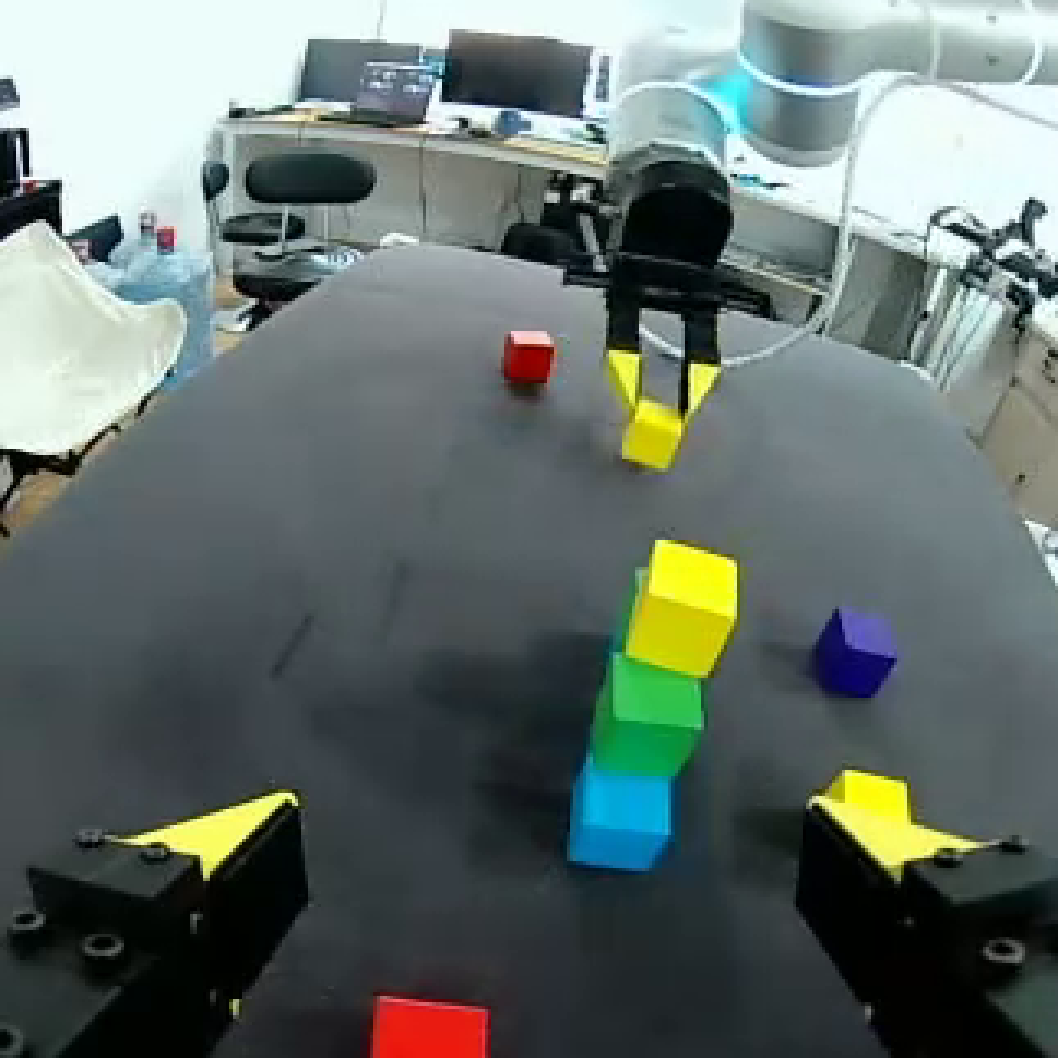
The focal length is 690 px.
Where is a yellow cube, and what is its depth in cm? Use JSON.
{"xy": [682, 623], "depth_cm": 21.9}
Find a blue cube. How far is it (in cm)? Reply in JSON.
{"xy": [623, 810], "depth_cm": 22.0}
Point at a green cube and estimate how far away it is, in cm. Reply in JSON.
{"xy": [643, 735], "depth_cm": 21.8}
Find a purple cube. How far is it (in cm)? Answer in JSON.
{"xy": [856, 646], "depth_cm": 30.5}
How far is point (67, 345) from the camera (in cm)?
115.7
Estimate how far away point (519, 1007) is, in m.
0.188
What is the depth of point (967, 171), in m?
2.278
